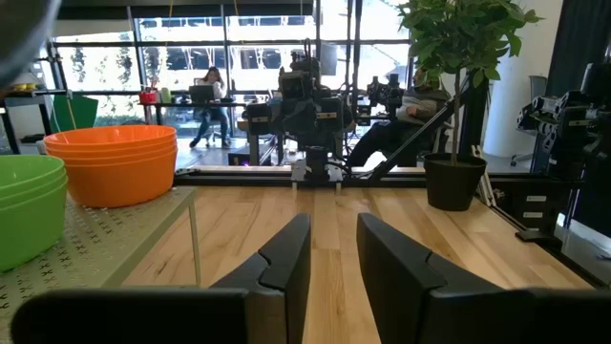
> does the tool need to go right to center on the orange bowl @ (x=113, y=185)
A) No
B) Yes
A
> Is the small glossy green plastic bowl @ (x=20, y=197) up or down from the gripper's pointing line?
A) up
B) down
B
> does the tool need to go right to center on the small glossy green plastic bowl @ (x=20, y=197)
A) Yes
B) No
B
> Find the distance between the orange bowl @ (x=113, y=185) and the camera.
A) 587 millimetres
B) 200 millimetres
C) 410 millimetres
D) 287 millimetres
D
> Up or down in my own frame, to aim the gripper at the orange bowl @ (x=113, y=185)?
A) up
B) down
B
